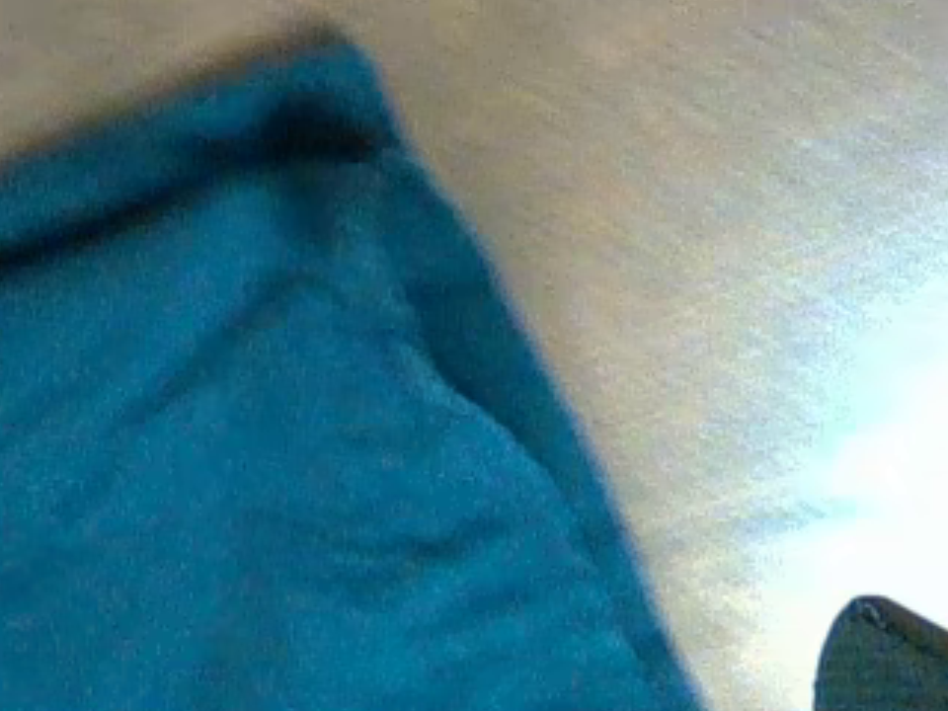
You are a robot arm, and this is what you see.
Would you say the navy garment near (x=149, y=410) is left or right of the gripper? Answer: left
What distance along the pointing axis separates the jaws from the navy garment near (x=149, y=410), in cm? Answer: 15 cm
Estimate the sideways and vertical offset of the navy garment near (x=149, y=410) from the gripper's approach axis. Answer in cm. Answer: left: 6 cm and down: 7 cm
